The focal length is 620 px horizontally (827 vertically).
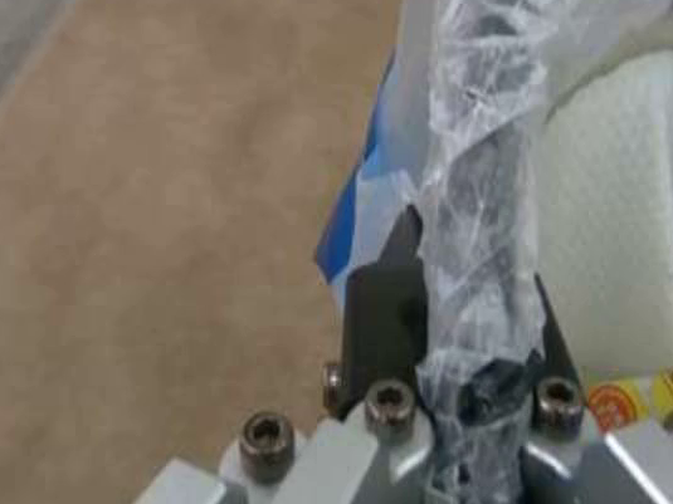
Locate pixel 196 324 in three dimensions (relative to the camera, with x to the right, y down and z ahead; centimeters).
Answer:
(-11.5, 4.5, 52.6)

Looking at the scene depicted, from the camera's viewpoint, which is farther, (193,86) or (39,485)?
(193,86)

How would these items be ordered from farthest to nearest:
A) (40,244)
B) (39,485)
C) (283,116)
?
(283,116) → (40,244) → (39,485)

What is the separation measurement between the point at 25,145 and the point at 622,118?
58.1 cm

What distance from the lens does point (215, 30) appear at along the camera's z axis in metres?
0.714

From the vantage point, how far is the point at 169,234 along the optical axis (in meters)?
0.569

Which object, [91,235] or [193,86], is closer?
[91,235]

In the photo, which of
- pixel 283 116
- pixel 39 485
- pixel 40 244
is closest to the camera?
pixel 39 485

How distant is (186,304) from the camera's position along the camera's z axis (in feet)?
1.752

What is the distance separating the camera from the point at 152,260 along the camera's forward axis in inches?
21.74

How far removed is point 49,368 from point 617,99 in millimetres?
465

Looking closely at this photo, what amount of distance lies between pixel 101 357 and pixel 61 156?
176mm

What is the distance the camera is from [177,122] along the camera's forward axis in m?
0.635

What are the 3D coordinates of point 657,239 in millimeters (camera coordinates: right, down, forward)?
(85, -3, 158)

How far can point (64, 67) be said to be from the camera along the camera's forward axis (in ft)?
2.154

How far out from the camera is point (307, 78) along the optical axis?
2.273 ft

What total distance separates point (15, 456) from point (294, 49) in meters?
0.425

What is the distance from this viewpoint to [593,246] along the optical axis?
16.5 centimetres

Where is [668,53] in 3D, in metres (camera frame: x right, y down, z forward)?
(0.088, -0.040, 0.158)

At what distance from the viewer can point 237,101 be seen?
2.167 ft

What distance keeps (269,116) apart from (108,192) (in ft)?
0.558

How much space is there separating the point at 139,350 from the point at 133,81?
0.811ft

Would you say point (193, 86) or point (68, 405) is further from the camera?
point (193, 86)
